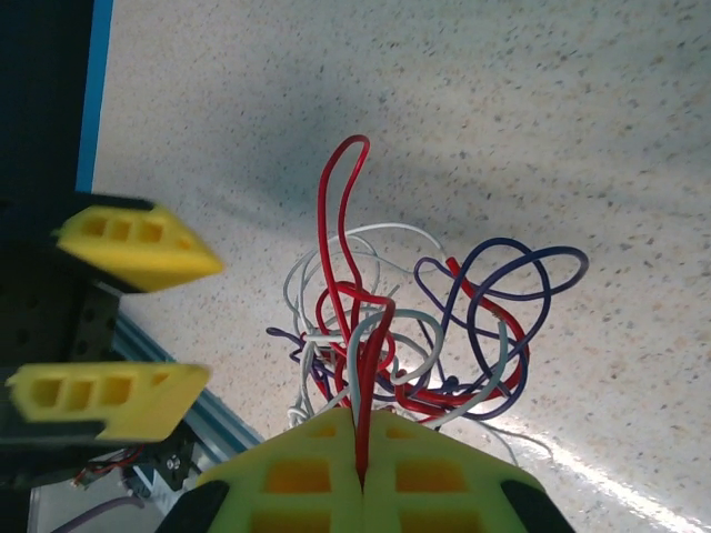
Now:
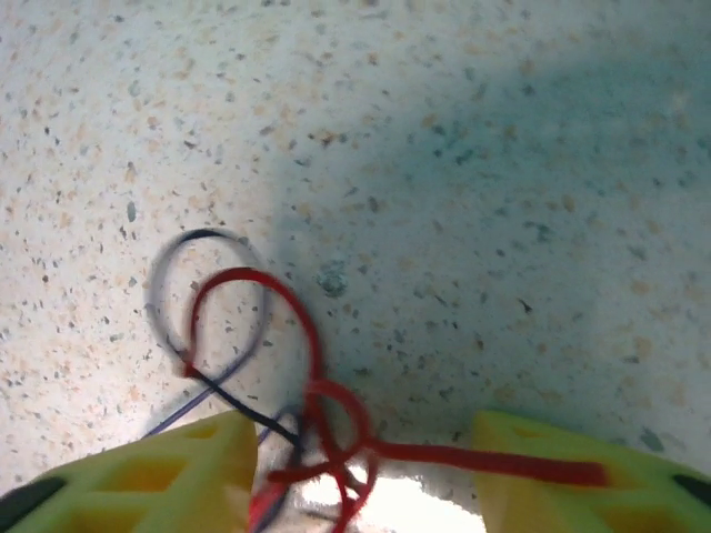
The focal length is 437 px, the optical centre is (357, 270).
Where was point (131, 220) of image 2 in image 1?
[321, 72]
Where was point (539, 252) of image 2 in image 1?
[446, 89]
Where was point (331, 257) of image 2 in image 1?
[384, 88]
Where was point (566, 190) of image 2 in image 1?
[458, 67]
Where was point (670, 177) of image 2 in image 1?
[487, 64]
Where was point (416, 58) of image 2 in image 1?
[426, 16]
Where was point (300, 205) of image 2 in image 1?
[378, 69]
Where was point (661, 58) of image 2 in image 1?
[494, 23]
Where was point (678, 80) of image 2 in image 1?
[496, 31]
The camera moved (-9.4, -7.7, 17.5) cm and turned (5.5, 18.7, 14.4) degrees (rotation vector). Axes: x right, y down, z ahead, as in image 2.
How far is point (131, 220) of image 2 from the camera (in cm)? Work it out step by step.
Same point in image 1: (321, 72)
Lens distortion: small
With the camera's turn undone = (321, 72) rotated by (-5.5, -18.7, -14.4) degrees = (126, 138)
Disparity in y = 138 - 220 = -82 px
Pixels from centre = 138 - 270 = -132 px
Depth = (focal length · move down - pixels from centre · move ahead) / disparity = (437 · (-7.7) - (-132) · 17.5) / (-82) = (-3364.9 - (-2310)) / (-82) = -1054.9 / (-82) = 12.9 cm
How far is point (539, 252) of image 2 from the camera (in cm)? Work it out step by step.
Same point in image 1: (446, 89)
Lens distortion: small
With the camera's turn undone = (446, 89) rotated by (-5.5, -18.7, -14.4) degrees = (261, 138)
Disparity in x = 261 - 539 = -278 px
Pixels from centre = 261 - 357 = -96 px
Depth = (focal length · move right - pixels from centre · move ahead) / disparity = (437 · (-9.4) - (-96) · 17.5) / (-278) = (-4107.8 - (-1680)) / (-278) = -2427.8 / (-278) = 8.7 cm
